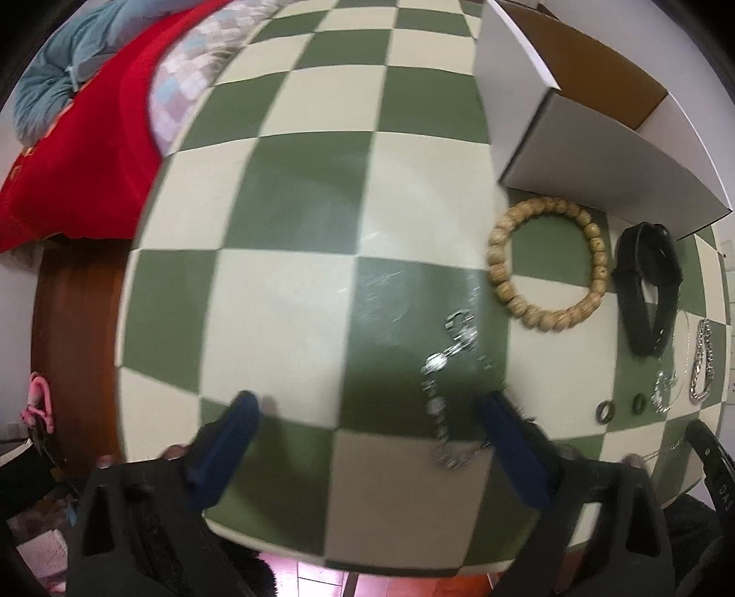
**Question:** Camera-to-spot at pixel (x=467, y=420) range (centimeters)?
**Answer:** That's 11.6 centimeters.

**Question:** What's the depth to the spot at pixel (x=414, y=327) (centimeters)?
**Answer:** Looks like 12.3 centimeters.

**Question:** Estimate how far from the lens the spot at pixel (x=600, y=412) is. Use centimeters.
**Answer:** 10.9 centimeters from the camera.

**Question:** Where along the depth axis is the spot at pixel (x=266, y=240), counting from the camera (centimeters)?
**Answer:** Depth: 13.4 centimeters.

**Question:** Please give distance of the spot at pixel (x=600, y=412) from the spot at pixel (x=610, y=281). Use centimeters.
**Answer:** Best guess: 7.5 centimeters.

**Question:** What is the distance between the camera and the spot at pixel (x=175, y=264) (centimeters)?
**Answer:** The depth is 13.7 centimeters.

